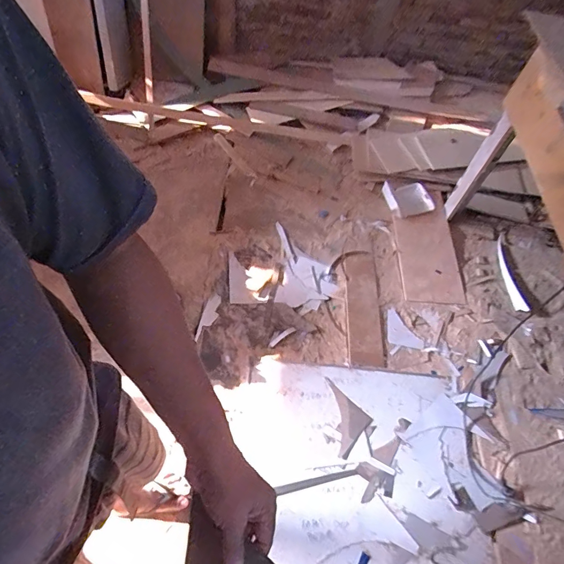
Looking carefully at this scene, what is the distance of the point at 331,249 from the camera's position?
5.556ft

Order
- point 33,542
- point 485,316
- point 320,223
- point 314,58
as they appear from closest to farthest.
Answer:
point 33,542, point 485,316, point 320,223, point 314,58

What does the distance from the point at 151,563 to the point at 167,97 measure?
202.6 centimetres

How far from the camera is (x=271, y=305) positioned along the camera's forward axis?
153.6 centimetres

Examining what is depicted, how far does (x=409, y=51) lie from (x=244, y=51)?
0.90 m

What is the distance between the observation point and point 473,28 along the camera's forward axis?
6.565ft

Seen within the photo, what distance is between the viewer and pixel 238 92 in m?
2.06

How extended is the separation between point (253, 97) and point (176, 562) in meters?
2.02

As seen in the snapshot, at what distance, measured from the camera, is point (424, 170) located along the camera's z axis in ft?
6.26

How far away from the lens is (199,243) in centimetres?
170.5

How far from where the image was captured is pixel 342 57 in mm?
2205

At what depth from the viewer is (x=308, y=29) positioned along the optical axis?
2090 millimetres

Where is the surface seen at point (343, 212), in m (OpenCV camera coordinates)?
(0.280, -0.317, 1.789)

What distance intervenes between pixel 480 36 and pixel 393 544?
2.34m

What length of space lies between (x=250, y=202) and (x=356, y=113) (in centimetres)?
79.1

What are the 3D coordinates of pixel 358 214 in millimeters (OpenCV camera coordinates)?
(353, -309, 1800)

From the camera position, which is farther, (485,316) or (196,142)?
(196,142)

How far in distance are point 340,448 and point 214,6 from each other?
213.5cm

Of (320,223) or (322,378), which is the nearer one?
(322,378)

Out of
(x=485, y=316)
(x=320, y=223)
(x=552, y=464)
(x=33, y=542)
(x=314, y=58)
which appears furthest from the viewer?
(x=314, y=58)

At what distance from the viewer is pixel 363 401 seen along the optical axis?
135.7 centimetres

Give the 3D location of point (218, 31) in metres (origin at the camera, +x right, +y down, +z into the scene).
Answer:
(-0.339, -1.327, 2.075)

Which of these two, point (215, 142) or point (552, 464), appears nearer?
point (552, 464)
